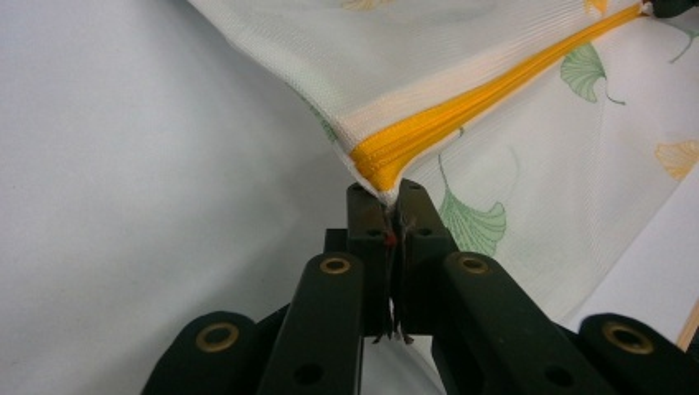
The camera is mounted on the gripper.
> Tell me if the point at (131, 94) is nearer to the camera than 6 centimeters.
No.
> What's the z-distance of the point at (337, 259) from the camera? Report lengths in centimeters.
It's roughly 7.5 centimeters from the lens.
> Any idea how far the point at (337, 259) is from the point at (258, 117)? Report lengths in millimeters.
Best guess: 96 millimeters.
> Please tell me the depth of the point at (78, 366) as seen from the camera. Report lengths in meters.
About 0.102 meters from the camera.
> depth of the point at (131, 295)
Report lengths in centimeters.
The camera is 11.3 centimeters from the point at (131, 295).
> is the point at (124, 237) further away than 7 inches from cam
No.
